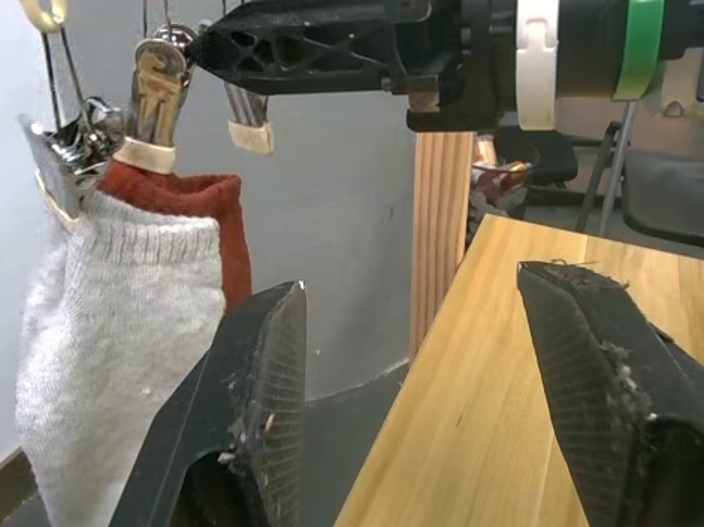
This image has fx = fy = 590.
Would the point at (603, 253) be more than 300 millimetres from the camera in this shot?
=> Yes
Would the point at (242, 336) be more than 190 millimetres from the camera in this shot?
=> No
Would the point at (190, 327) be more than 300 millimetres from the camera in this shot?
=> No
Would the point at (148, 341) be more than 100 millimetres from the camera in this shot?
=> Yes
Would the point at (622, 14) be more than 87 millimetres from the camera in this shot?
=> Yes
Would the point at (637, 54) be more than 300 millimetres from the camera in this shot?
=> No
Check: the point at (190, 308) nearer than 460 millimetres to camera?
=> Yes
